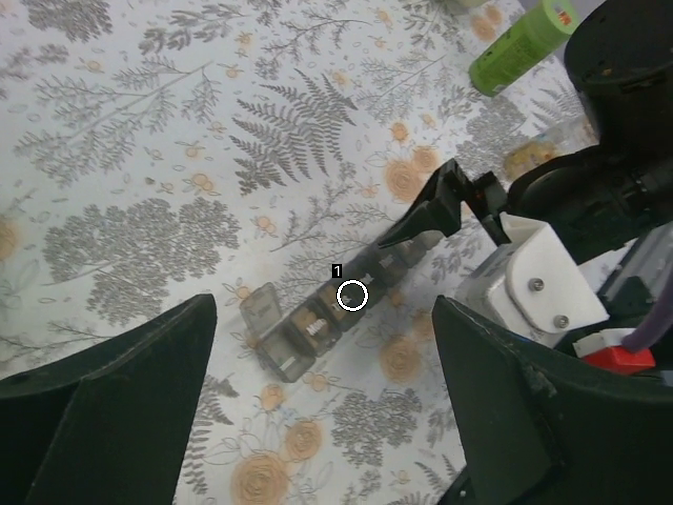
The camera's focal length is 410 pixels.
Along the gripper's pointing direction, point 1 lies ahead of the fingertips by 10.3 centimetres.
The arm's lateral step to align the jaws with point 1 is 2.0 centimetres to the right.
